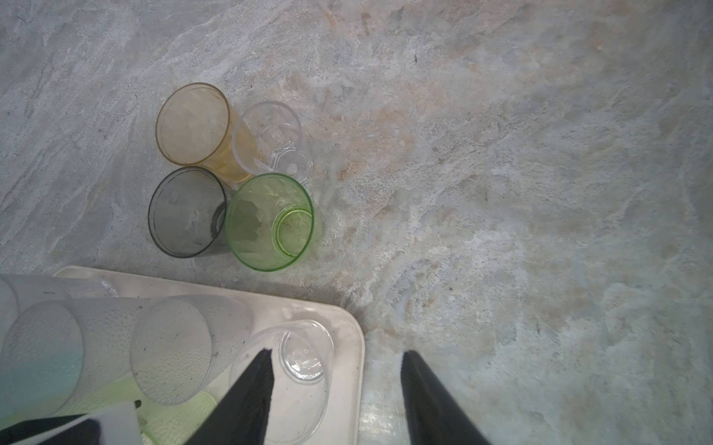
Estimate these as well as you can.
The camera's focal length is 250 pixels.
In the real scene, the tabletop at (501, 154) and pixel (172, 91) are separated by 40 cm, point to point.
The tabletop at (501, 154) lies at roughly 25 cm from the camera.
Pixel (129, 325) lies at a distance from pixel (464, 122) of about 37 cm.
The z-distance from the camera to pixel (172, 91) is 33 cm.
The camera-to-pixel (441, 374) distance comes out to 23 cm.
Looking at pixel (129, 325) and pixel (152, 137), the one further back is pixel (152, 137).
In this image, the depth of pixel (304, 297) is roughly 26 cm.
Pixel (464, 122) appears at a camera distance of 26 cm.
